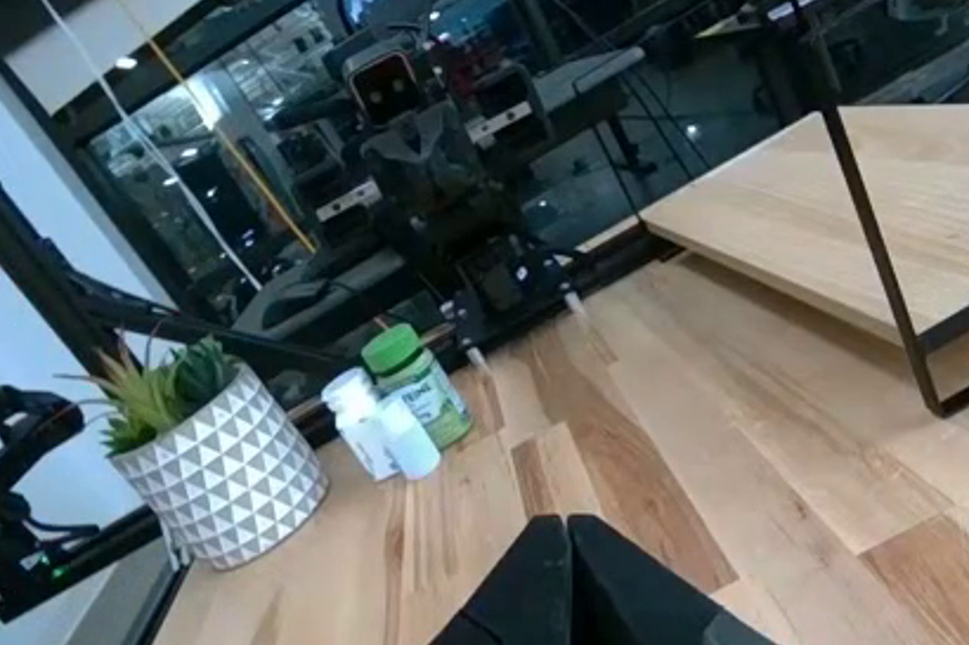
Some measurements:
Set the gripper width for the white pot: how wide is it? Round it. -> 13 cm
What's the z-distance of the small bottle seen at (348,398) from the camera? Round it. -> 59 cm
